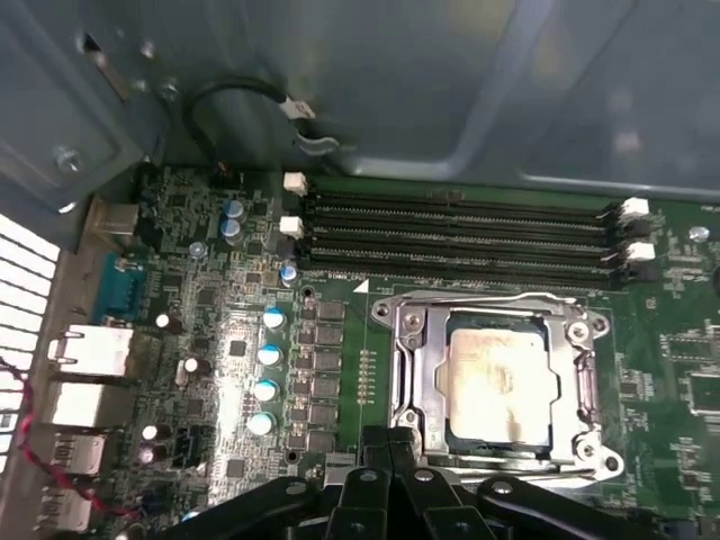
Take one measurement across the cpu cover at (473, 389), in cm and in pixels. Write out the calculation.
Physical size ≈ 8.3 cm
Endpoints: (392, 389), (596, 389)
Size in pixels = 596 − 392 = 204 px
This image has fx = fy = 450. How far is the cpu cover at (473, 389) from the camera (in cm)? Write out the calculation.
Distance = focal length × physical size ÷ size in pixels = 450 × 8.3 ÷ 204 = 18.3 cm
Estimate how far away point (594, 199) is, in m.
0.21
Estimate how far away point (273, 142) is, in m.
0.19
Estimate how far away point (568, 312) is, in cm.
18.9
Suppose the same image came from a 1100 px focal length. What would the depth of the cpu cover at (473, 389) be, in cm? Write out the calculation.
Distance = focal length × physical size ÷ size in pixels = 1100 × 8.3 ÷ 204 = 44.8 cm
